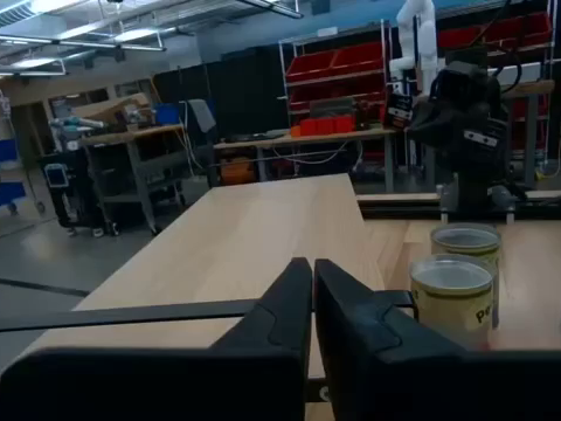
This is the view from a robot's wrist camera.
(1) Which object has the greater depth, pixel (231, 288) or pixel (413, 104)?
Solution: pixel (413, 104)
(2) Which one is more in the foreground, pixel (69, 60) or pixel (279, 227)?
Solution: pixel (279, 227)
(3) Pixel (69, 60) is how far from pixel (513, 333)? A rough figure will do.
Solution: 574 cm
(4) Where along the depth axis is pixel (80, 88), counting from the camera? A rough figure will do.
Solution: 491 cm
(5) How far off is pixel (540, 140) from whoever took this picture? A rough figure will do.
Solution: 376 cm
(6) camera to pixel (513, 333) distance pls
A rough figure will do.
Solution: 38 cm
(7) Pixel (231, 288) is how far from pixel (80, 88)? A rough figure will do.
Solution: 557 cm
